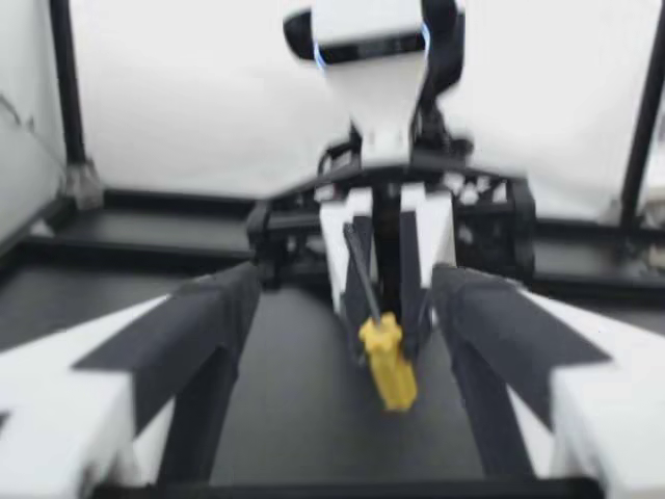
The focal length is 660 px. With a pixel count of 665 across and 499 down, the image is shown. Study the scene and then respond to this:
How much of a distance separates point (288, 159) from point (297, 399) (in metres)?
0.48

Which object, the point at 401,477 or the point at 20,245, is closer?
the point at 401,477

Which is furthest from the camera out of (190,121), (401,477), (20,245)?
(190,121)

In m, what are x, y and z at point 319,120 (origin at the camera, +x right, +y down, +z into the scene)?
(-0.047, -0.176, 0.926)

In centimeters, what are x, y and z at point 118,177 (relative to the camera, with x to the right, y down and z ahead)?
(-32.7, -9.7, 92.6)

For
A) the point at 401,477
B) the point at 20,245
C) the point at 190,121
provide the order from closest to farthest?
the point at 401,477
the point at 20,245
the point at 190,121

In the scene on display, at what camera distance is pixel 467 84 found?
34.02 inches

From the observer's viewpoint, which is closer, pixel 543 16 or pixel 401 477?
pixel 401 477

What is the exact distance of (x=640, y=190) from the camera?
837mm

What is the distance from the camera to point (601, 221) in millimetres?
862

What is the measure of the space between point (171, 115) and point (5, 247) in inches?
11.08

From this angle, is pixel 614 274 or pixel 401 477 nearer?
pixel 401 477

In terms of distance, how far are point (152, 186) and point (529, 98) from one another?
0.53 meters

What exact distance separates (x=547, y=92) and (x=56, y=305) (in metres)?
0.63

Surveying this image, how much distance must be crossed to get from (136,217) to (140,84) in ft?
0.58

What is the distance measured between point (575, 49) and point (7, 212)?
2.317 feet

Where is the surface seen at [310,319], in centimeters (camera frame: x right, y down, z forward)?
(-4.2, 7.2, 64.6)

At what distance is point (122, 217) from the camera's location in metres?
0.85

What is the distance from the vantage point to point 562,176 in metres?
0.90

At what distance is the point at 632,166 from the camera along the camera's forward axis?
32.68 inches

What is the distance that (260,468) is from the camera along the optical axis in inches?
18.25

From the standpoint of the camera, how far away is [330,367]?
1.891 ft

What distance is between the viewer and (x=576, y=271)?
76.2 centimetres
